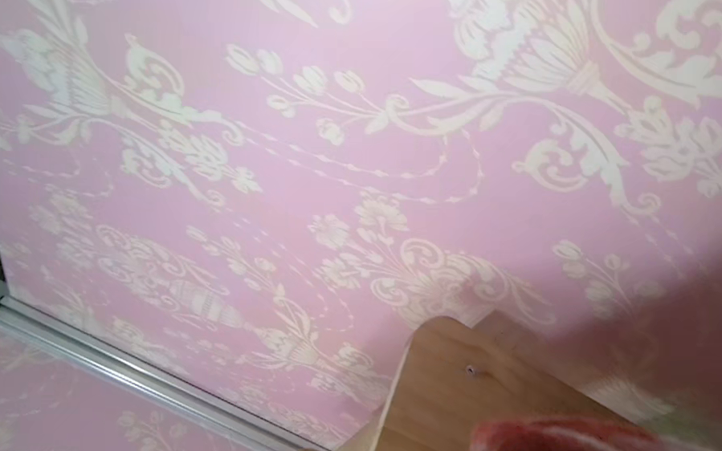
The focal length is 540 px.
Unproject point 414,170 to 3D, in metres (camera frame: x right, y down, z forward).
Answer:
(0.047, -0.042, 0.438)

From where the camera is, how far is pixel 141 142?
0.572 meters

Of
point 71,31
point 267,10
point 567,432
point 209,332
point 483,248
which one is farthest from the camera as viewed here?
point 209,332

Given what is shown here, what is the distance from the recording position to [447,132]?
1.292 ft

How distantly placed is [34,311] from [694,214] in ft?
3.368

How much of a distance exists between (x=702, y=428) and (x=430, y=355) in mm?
317

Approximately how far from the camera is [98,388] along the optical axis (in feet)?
3.361

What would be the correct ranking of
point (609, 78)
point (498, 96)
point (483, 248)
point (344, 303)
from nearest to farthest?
1. point (609, 78)
2. point (498, 96)
3. point (483, 248)
4. point (344, 303)

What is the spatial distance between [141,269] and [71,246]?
0.343ft

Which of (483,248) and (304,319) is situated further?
(304,319)

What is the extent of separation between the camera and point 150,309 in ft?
2.805

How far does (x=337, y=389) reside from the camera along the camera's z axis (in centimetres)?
80.8

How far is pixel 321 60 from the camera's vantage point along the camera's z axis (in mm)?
401

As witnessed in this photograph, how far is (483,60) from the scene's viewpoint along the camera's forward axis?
0.338m

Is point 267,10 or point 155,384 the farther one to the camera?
point 155,384

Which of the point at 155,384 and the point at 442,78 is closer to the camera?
the point at 442,78

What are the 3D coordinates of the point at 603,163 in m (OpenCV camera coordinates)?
(0.171, -0.041, 0.350)

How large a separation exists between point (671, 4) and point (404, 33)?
0.547 feet

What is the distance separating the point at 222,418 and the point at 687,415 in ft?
2.464

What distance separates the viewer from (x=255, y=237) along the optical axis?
1.996 feet

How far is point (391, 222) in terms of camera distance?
49.5 centimetres

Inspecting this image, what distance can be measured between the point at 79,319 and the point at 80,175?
394 millimetres

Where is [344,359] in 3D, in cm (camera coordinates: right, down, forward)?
(-1.0, 15.8, 72.9)
